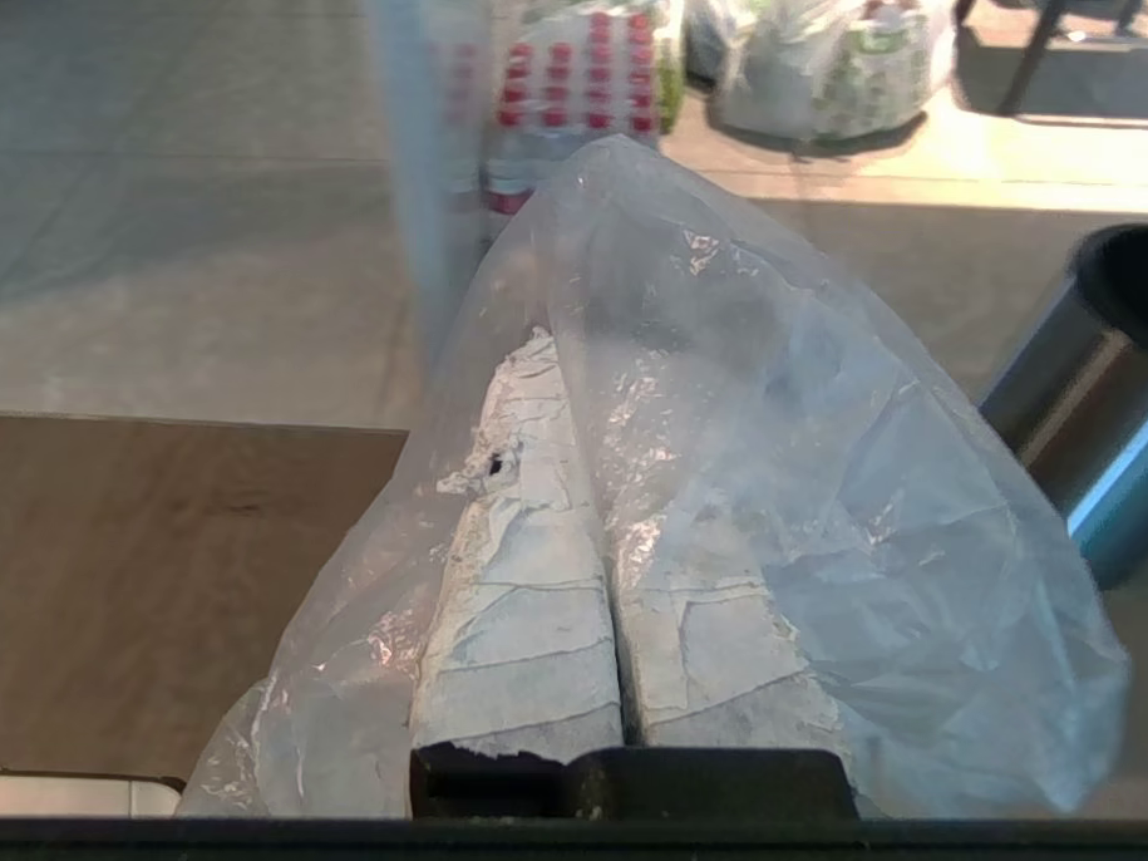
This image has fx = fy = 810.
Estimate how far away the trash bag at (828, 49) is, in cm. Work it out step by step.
True size ≈ 37.8 cm
Edge pixels: (728, 49), (954, 49)
Size in the image = 954 − 728 = 226 px
Distance = focal length × true size / size in the image = 810 × 37.8 / 226 = 135.5 cm
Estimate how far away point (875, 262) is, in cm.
120.8
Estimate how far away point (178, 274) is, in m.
1.205
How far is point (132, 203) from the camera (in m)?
1.330
